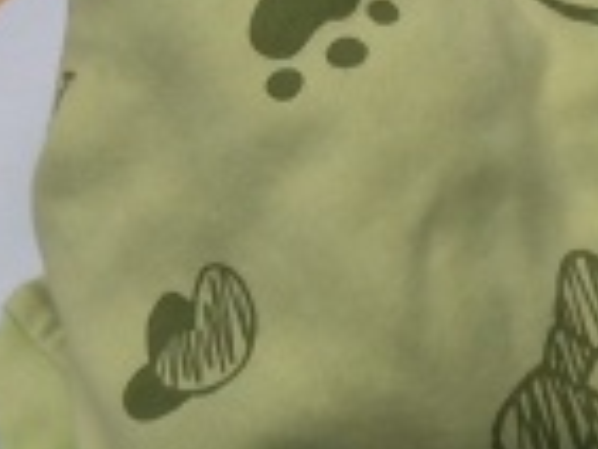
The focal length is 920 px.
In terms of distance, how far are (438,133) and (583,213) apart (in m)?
0.03

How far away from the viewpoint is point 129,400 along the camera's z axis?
6.79 inches

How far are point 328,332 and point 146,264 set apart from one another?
44mm

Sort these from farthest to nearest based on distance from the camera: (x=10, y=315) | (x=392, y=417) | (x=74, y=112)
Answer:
(x=10, y=315), (x=74, y=112), (x=392, y=417)

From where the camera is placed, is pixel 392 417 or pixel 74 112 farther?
pixel 74 112

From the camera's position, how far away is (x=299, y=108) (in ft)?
0.53

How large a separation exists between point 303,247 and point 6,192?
0.599ft

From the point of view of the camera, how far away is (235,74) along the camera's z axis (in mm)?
167

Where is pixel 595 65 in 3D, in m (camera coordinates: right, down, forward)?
(0.057, -0.031, 0.180)

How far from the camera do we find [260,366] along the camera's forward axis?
0.16 metres

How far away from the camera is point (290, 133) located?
0.531ft

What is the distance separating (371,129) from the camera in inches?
6.27

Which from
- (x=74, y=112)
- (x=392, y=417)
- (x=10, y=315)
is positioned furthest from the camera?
(x=10, y=315)

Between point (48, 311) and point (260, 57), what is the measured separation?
0.11 m

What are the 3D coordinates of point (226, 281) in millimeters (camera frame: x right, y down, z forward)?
(-13, 10, 167)

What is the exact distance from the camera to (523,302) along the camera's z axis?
0.519 ft

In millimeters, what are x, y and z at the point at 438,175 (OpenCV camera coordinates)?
(24, -8, 159)

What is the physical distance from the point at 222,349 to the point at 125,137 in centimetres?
5.1

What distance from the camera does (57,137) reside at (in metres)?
0.20

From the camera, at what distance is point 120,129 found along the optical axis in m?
0.19

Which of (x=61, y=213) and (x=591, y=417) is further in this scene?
(x=61, y=213)

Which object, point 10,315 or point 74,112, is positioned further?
point 10,315

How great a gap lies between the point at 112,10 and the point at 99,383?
7.6 cm
